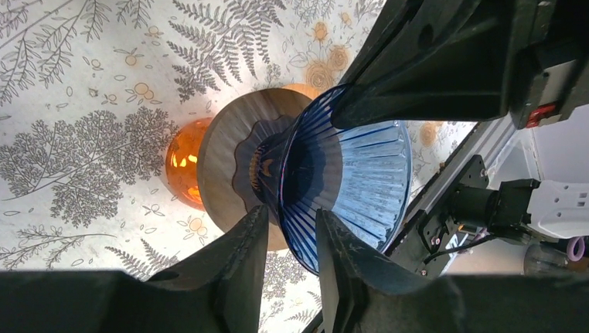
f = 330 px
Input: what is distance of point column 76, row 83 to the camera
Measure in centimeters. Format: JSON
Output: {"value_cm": 26.3}
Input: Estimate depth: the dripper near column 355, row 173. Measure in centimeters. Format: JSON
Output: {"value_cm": 20.9}
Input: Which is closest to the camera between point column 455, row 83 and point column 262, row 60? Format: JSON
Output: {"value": "point column 455, row 83"}
